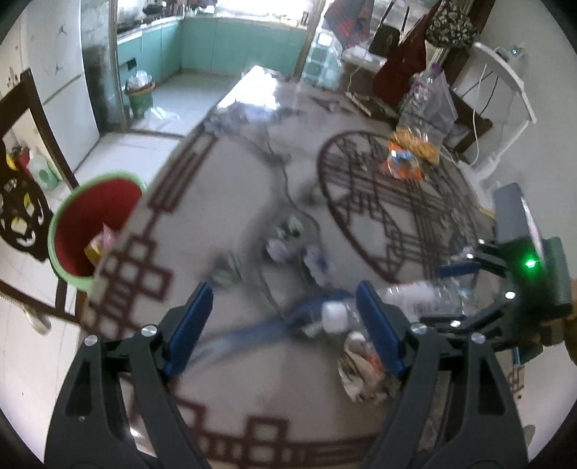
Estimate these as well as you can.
nearer the camera, point (149, 344) or point (269, 263):
point (149, 344)
viewer distance to point (262, 359) (millimetres):
204
camera range to point (466, 145) (millimetres):
657
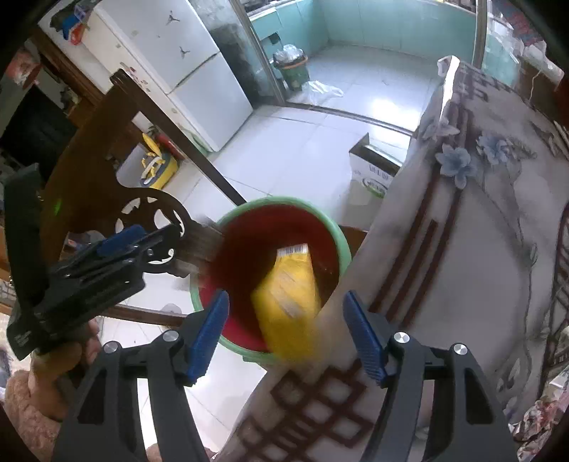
nearer the camera, point (455, 171) or point (208, 156):
point (455, 171)
viewer distance to point (357, 419) (millimetres):
138
camera range to point (333, 146) (millimetres):
1172
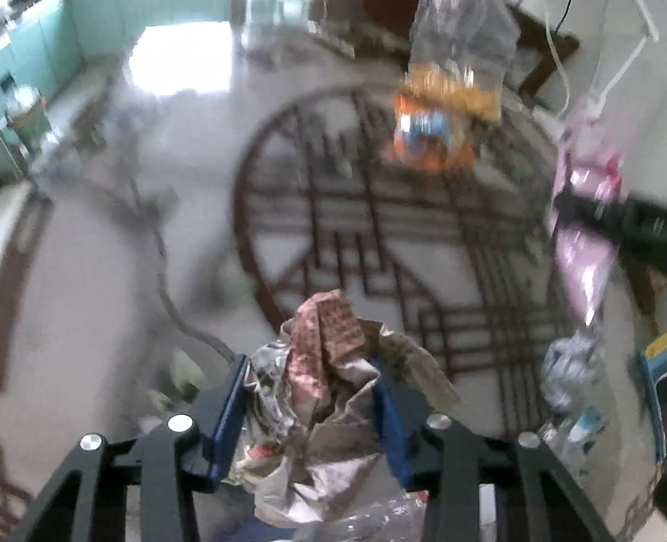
nearer the camera, point (55, 277) or point (445, 168):
point (55, 277)
viewer distance to point (500, 484) (millimetres):
59
camera range to point (118, 380) (millimetres):
154
